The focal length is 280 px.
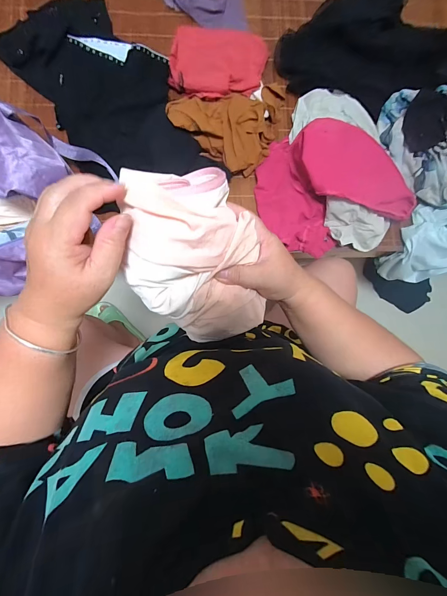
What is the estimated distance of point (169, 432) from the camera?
21.8 centimetres

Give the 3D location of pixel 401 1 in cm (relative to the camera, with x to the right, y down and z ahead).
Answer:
(48.4, -80.8, 77.3)

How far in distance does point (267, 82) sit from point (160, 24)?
34.2cm

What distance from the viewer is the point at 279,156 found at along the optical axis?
0.72 metres

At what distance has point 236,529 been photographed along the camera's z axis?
6.89 inches

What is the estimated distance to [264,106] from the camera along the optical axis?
2.277 ft

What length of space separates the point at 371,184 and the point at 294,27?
552 mm

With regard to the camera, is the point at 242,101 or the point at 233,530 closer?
the point at 233,530

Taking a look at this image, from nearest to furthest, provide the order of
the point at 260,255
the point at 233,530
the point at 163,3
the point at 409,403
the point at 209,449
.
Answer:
the point at 233,530, the point at 209,449, the point at 409,403, the point at 260,255, the point at 163,3

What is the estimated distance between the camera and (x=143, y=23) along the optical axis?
0.78 metres

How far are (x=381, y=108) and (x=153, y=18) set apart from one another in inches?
26.53

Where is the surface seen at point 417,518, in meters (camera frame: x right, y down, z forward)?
(0.105, 0.119, 0.154)

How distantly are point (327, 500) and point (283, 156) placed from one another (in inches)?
29.06

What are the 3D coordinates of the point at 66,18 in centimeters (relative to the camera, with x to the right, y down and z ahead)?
(-39.7, -70.9, 72.1)

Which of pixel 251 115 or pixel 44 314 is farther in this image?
pixel 251 115

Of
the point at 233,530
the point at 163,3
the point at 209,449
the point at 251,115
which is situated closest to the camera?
the point at 233,530

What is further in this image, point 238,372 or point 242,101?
point 242,101

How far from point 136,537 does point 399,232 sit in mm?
815

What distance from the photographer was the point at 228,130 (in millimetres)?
668

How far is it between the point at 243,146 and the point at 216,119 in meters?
0.09

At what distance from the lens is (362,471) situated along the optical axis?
0.566 ft

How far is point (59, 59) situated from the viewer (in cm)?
68.3

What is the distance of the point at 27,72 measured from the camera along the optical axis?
2.392ft
